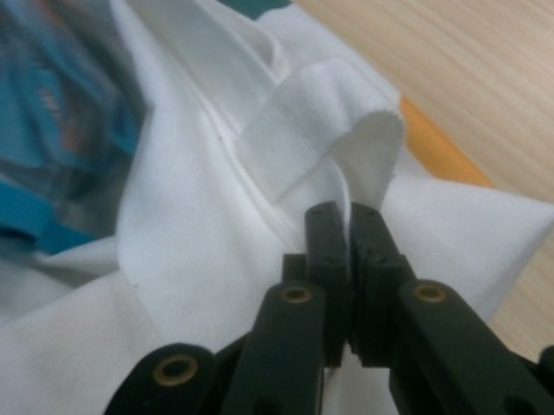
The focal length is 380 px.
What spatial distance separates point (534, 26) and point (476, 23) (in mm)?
30

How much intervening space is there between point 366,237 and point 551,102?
0.16 m

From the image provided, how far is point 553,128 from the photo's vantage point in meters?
0.17

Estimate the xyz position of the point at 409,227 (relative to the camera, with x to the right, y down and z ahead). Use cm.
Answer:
(4.2, 0.6, 11.6)

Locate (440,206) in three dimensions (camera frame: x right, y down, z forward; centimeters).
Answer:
(5.3, 0.0, 11.9)

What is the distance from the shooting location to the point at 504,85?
0.18 m

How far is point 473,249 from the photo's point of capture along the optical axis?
10.5 cm

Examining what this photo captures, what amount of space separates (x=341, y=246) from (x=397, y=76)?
0.14 m

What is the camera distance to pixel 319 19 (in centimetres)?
20.7

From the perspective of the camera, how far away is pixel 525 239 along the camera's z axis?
104 mm

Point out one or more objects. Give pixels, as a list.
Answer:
- pouch (7, 111)

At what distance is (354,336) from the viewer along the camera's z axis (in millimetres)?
81

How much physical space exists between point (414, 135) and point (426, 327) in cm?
12.3

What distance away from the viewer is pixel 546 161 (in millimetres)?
165

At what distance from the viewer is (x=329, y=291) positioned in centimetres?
7.8

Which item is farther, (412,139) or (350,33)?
(350,33)

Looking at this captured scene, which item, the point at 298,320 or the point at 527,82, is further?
the point at 527,82

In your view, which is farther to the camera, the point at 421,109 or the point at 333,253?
the point at 421,109
